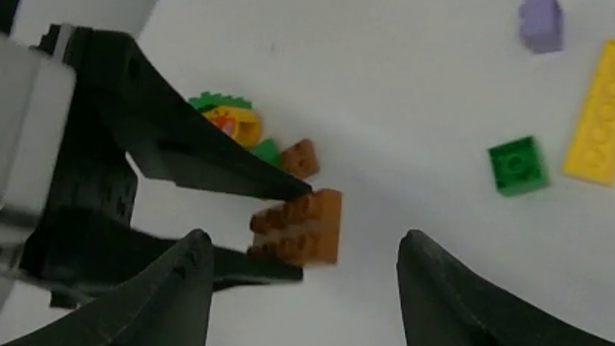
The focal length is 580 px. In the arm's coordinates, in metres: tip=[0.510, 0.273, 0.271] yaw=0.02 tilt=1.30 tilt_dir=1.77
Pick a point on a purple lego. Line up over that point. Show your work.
Purple lego: at (540, 15)
Spot straight below the gripper: (548, 335)
Gap right in the image ≈ 0.036 m
Gap up in the image ≈ 0.202 m
Image right, in the arm's axes = (cos(yaw), sin(yaw)) = (cos(0.02), sin(0.02)) = (1.000, 0.020)
Image up, in the arm's axes = (-sin(yaw), cos(yaw)) = (-0.020, 1.000)
Move = gap right × image right + gap up × image up = 0.036 × (1.000, 0.020) + 0.202 × (-0.020, 1.000) = (0.032, 0.203) m
Target = tip + move = (0.510, 0.273) + (0.032, 0.203) = (0.542, 0.476) m
Distance to move = √(0.032² + 0.203²) = 0.206 m
Already lined up (within 0.02 m)? 0.206 ≥ 0.02, so no
